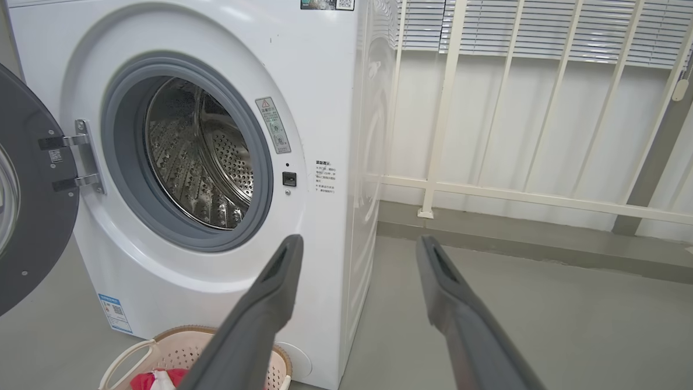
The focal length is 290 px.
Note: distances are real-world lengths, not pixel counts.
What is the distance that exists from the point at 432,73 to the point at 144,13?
97.5 cm

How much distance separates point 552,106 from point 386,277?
88.9cm

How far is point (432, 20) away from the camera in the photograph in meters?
1.034

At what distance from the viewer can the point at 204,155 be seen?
807 millimetres

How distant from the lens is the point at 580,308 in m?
0.856

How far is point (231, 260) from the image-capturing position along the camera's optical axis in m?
0.525

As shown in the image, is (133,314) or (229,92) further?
(133,314)

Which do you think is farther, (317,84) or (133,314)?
(133,314)

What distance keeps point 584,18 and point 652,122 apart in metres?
0.508

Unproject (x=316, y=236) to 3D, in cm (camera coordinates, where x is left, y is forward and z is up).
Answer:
(4.6, 44.0, -6.4)

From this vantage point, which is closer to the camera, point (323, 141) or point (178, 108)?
point (323, 141)

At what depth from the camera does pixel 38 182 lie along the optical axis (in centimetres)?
44.5

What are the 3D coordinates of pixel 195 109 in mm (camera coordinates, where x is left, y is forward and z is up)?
(389, 730, 219)

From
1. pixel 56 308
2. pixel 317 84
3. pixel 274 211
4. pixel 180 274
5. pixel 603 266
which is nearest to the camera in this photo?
pixel 317 84

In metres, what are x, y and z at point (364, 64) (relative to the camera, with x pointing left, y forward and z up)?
(-0.023, 0.375, 0.172)

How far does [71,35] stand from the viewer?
1.384ft

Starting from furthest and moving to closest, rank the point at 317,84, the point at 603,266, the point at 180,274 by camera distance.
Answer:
the point at 603,266, the point at 180,274, the point at 317,84

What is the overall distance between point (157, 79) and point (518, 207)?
139.1 centimetres

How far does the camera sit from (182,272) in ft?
1.844

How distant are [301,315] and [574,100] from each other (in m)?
1.265

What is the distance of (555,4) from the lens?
96.0cm

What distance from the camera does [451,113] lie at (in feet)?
3.821

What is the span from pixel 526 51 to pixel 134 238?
133.7cm
